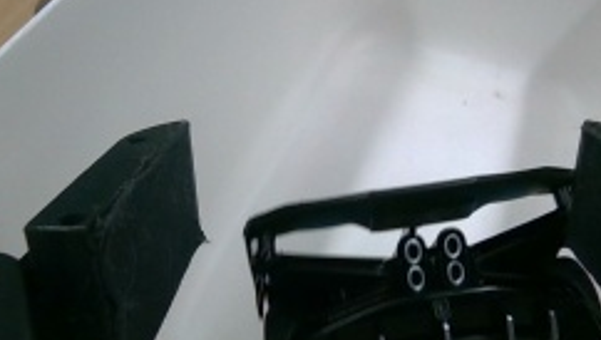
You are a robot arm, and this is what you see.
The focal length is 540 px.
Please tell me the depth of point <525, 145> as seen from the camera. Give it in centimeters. 29.1
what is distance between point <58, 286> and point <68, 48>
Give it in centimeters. 11.5
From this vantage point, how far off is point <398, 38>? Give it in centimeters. 33.6
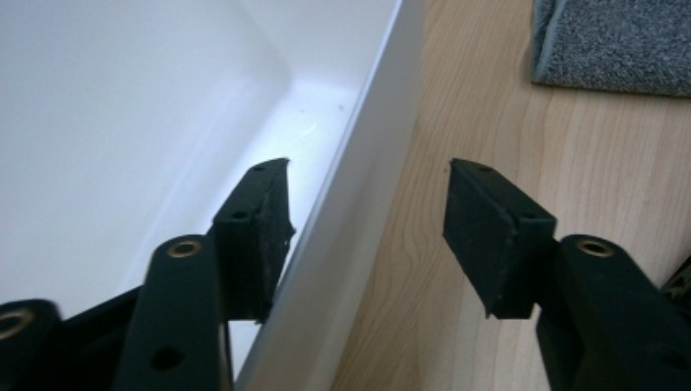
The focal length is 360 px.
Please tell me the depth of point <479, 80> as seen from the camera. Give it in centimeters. 27.3
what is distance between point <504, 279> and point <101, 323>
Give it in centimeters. 8.5
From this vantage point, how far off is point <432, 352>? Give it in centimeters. 20.1
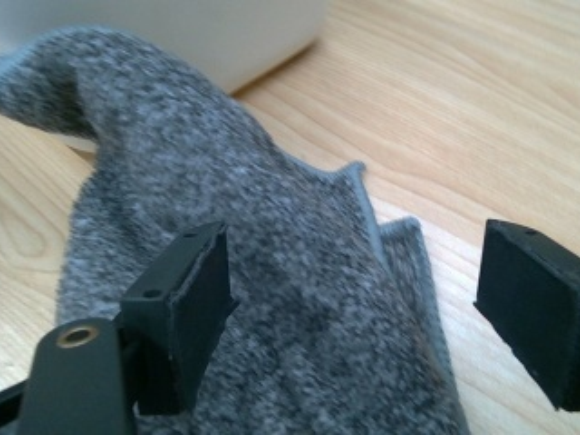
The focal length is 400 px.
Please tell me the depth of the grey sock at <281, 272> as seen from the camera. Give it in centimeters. 12.5
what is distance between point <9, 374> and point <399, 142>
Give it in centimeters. 18.7
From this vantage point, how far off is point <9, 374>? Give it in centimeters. 13.9
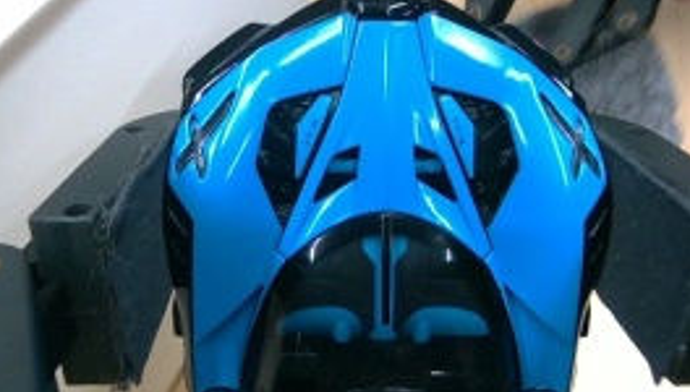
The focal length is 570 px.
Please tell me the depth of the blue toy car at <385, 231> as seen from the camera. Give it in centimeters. 7.6
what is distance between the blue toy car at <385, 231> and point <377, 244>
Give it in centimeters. 0.2
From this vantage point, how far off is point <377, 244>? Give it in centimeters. 7.6
